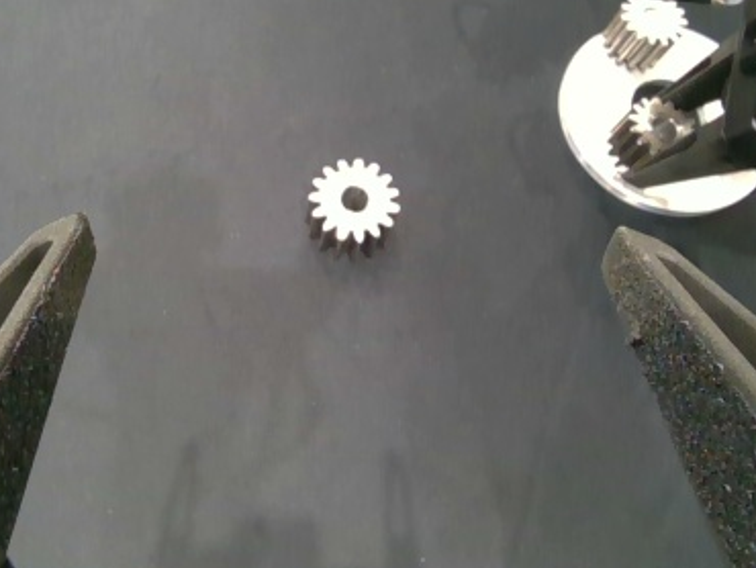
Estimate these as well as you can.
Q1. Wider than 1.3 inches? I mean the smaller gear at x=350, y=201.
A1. yep

